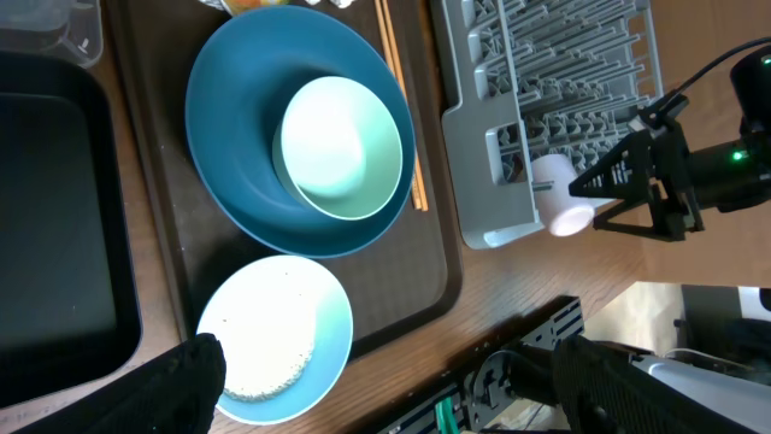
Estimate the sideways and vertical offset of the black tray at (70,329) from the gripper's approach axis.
Go 0.200 m to the left and 0.098 m down.
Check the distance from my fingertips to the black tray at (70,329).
Close to 0.251 m.
